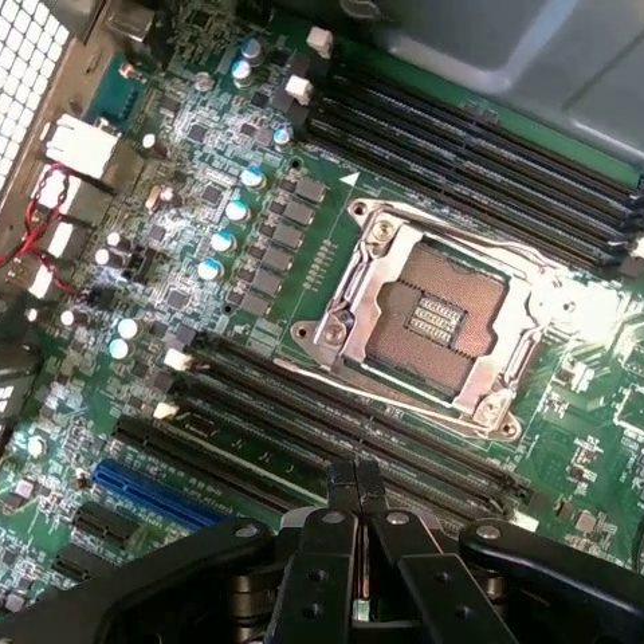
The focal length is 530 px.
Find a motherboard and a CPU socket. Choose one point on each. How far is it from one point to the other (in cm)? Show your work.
Motherboard: pixel (223, 256), depth ~ 21.9 cm
CPU socket: pixel (436, 324), depth ~ 21.4 cm
Difference in the image plane ~ 9.1 cm
Depth difference = 21.9 - 21.4 = 0.5 cm
Total distance = sqrt(difference in the image plane**2 + depth difference**2) = sqrt(9.1**2 + 0.5**2) = 9.1 cm
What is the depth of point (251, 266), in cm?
21.8
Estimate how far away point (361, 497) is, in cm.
13.0
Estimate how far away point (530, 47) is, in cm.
17.6
